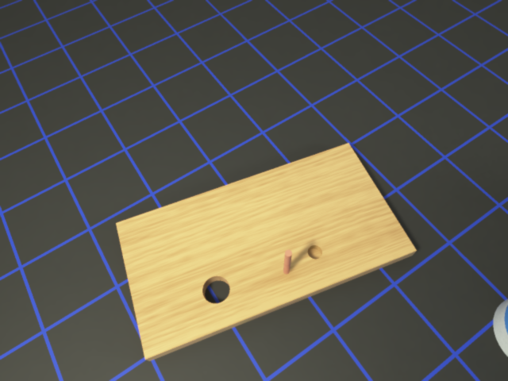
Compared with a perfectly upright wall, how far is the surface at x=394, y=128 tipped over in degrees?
90
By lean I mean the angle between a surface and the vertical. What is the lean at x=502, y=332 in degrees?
0
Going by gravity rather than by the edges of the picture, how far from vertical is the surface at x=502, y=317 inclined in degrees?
1
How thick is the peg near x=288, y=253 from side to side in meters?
0.005
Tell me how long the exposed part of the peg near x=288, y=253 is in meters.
0.039
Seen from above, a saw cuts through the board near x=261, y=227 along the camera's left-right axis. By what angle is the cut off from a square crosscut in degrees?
73
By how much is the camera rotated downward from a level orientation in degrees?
60
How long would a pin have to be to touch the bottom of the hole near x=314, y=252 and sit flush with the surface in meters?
0.007
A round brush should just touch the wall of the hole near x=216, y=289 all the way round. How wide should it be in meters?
0.020
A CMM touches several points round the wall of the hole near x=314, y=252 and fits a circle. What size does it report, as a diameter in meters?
0.011
